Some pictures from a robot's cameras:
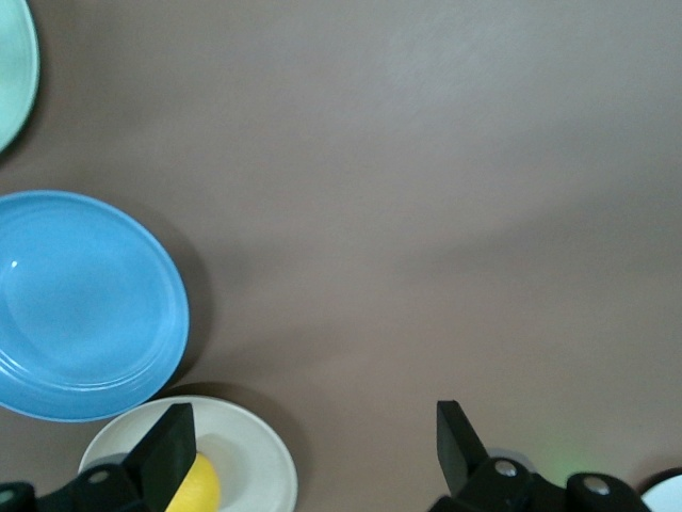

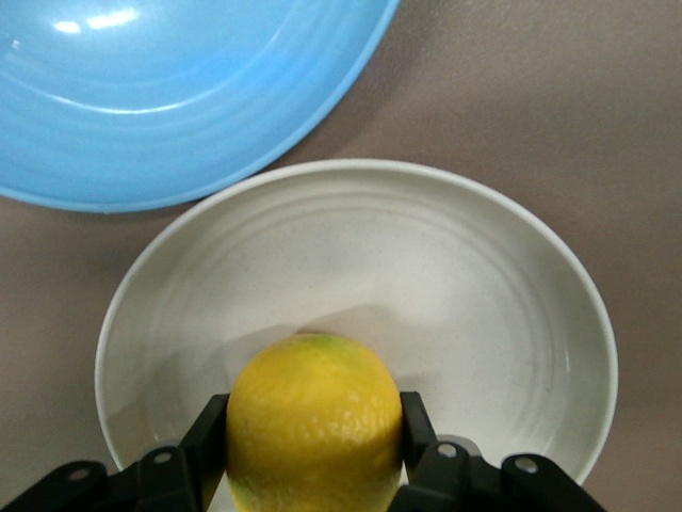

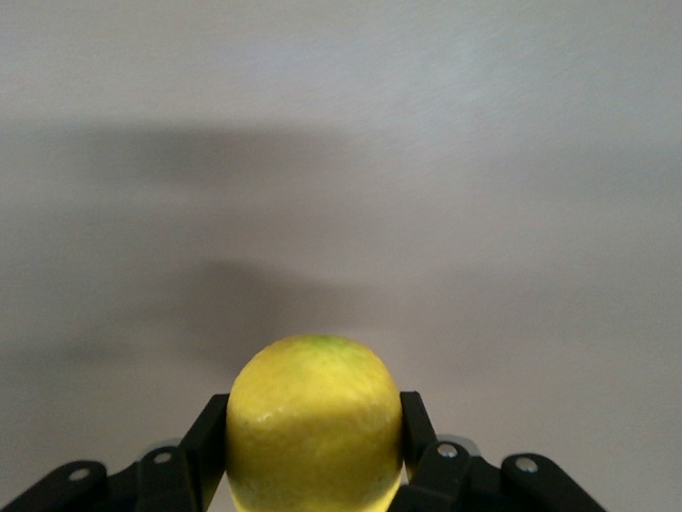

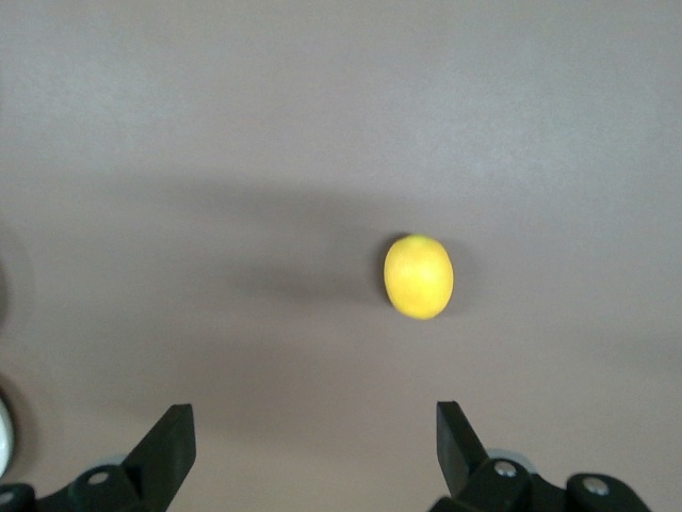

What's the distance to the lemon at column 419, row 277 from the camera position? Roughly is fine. About 0.36m
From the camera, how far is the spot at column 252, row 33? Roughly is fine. About 0.38m
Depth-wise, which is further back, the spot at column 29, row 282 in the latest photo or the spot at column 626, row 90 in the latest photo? The spot at column 29, row 282 in the latest photo
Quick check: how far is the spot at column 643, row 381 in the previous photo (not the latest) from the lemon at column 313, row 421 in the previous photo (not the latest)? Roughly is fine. About 0.28m
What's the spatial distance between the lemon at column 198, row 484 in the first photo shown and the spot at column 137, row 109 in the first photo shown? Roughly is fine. About 0.33m
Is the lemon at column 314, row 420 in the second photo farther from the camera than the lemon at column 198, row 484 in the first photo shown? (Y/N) N
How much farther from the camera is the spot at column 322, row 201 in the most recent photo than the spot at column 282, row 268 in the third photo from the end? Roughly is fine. 0.24m
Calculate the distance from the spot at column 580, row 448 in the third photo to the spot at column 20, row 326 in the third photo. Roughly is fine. About 0.40m
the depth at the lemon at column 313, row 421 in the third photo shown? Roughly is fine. About 0.12m
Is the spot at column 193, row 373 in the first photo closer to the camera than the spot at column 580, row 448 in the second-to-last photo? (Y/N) N
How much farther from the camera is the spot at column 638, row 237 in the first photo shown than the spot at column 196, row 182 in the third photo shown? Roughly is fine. 0.16m
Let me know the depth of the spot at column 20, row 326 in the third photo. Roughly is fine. About 0.25m
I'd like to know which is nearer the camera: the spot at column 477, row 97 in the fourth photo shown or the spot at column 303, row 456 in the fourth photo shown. The spot at column 477, row 97 in the fourth photo shown
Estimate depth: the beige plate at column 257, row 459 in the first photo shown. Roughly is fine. About 0.40m
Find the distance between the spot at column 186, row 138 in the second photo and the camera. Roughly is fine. About 0.15m
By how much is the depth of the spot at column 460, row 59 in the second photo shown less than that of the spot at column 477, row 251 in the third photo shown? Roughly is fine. 0.11m
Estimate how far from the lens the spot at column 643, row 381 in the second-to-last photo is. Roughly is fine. About 0.29m
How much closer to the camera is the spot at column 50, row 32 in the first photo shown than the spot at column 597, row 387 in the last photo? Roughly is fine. 0.09m
